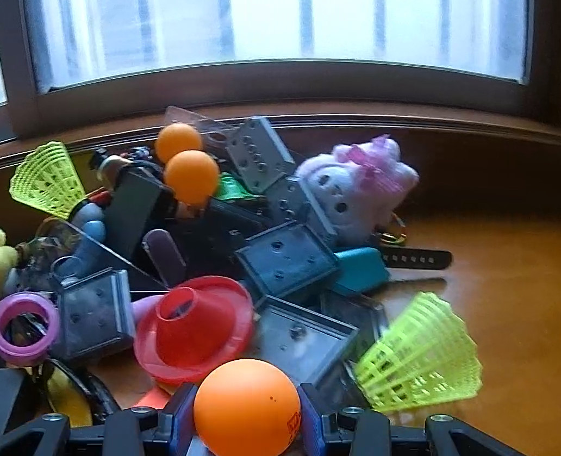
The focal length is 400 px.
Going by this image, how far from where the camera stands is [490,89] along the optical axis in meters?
0.475

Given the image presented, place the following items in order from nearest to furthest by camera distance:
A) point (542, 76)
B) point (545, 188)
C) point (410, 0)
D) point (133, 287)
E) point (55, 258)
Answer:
point (133, 287), point (55, 258), point (545, 188), point (542, 76), point (410, 0)

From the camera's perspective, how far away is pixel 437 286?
295 mm

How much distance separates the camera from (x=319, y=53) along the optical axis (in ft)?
1.893

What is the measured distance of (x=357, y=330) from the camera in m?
0.189

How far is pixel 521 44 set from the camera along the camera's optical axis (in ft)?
1.536

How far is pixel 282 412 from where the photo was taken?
0.368ft

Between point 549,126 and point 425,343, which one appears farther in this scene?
point 549,126

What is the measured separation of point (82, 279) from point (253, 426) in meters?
0.187

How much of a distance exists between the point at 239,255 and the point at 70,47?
0.453 meters

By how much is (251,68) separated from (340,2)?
0.752 ft

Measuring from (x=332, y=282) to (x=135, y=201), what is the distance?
14.7 cm

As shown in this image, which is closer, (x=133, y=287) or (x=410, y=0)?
(x=133, y=287)

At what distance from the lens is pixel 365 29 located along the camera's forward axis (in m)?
0.566

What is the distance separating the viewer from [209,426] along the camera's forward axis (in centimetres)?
10.9

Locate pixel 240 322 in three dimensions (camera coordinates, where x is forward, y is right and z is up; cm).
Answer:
(20.2, -2.0, -4.8)

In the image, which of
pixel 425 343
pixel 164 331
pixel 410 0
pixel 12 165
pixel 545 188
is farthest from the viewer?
pixel 410 0

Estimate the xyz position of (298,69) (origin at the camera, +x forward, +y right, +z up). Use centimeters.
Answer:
(44.7, 2.3, 18.4)

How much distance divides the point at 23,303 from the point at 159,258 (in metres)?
0.092

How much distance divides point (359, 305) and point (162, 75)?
1.101ft

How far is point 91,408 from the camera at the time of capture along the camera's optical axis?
0.545 ft

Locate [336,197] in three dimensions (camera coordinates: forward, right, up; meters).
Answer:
(0.295, 0.041, 0.023)

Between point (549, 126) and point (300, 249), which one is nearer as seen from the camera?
point (300, 249)
